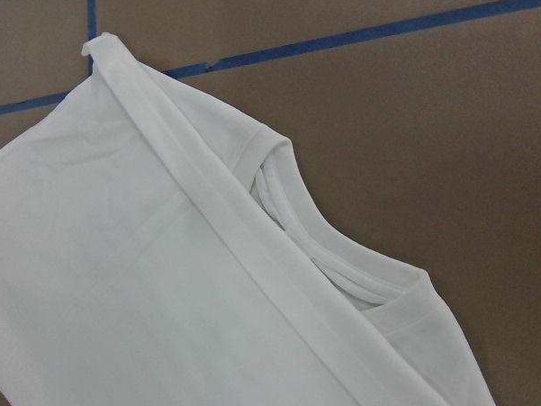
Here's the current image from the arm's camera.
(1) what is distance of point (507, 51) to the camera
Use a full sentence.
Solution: Point (507, 51) appears at a camera distance of 29.5 cm.
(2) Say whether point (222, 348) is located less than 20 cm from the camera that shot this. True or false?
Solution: False
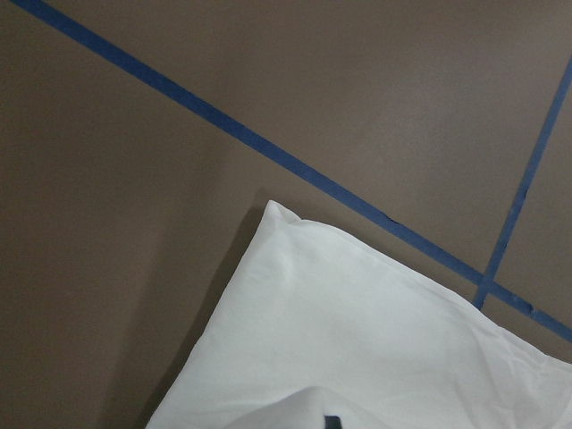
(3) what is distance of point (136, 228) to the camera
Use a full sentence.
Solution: Point (136, 228) appears at a camera distance of 24.8 cm.
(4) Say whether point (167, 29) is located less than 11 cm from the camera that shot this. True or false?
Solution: False
